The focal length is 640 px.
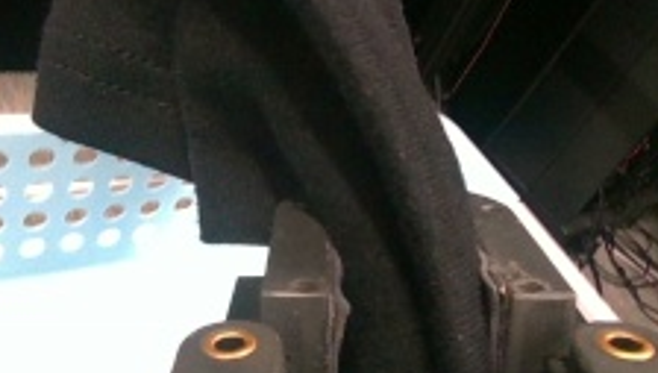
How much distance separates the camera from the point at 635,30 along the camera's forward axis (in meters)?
1.222

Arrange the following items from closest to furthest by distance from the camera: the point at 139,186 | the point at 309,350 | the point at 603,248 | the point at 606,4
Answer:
the point at 309,350 < the point at 139,186 < the point at 606,4 < the point at 603,248

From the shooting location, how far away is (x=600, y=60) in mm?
1276

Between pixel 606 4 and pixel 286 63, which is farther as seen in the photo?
pixel 606 4

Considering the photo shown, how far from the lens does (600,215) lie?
5.484 feet

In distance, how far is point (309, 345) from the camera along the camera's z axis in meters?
0.074

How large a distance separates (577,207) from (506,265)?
1519 mm

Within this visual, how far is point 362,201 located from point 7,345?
206 mm

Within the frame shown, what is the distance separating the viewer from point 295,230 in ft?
0.292

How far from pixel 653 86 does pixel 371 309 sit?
4.522 feet

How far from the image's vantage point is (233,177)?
0.103 metres

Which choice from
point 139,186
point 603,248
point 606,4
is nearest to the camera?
point 139,186

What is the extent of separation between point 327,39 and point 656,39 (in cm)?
133.2

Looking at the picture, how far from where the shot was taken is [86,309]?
0.857 feet

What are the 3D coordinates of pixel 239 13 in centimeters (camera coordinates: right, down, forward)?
(-1.3, -2.5, 9.3)

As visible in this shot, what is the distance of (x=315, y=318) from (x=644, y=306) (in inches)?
69.38

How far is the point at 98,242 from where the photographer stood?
0.265 m

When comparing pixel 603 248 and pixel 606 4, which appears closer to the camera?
pixel 606 4

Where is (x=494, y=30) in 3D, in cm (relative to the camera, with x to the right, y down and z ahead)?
(34.0, -31.8, 131.2)

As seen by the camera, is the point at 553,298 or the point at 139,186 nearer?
the point at 553,298

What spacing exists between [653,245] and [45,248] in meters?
1.925

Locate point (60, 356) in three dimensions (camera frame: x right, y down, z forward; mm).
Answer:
(-103, 65, 243)

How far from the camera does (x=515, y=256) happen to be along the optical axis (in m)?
0.084
